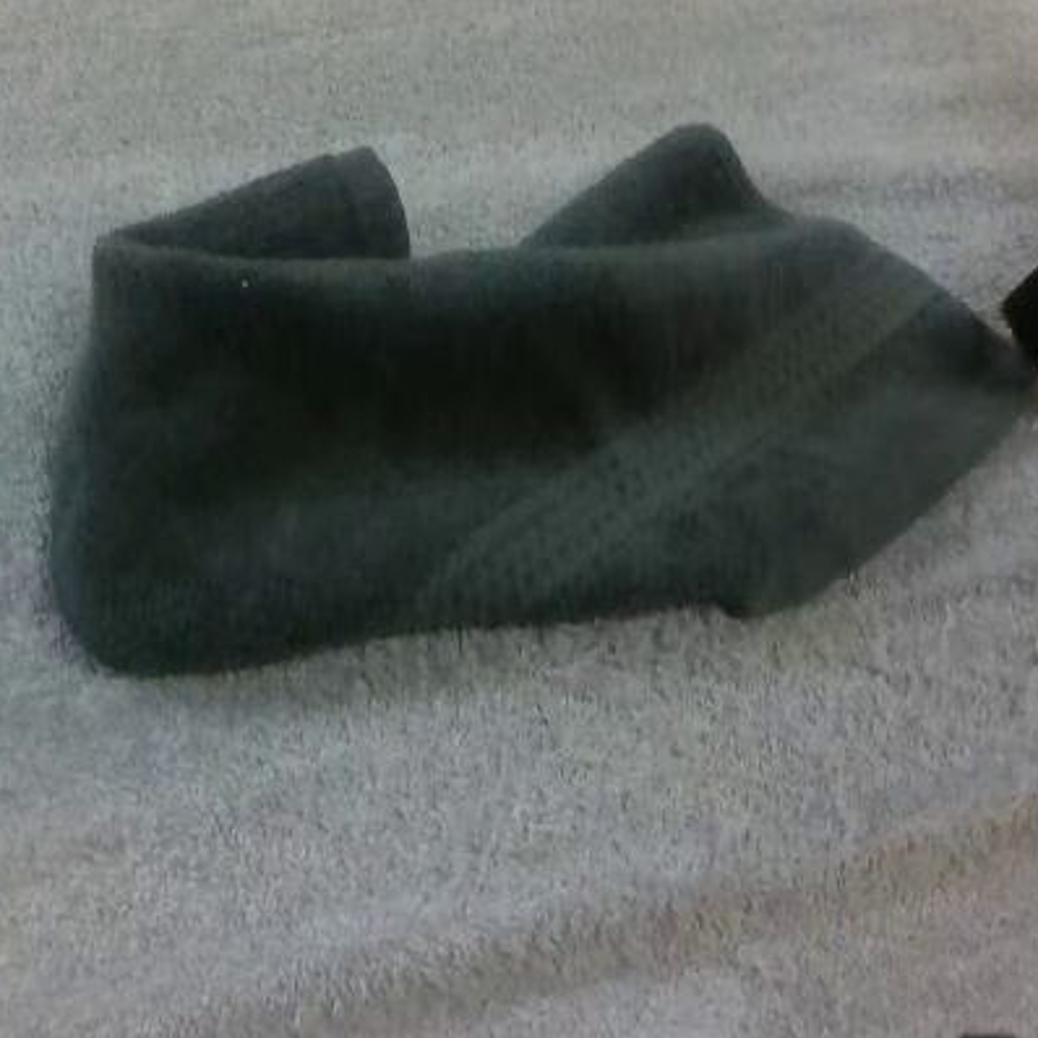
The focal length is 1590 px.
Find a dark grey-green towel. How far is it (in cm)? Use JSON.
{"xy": [481, 434], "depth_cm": 33.8}
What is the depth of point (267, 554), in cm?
31.5
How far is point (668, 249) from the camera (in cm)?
36.7
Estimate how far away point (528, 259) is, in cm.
34.5
